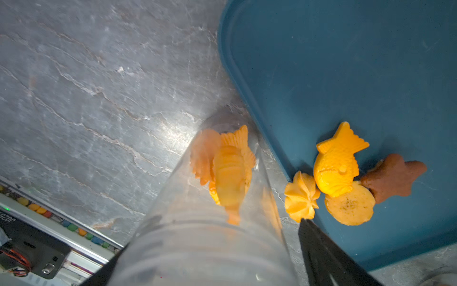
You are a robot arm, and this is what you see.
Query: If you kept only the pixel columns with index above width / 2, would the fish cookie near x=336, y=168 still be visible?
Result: yes
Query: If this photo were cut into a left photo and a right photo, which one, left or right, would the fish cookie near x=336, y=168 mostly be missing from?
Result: left
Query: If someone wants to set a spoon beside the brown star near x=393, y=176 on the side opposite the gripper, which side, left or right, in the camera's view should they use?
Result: right
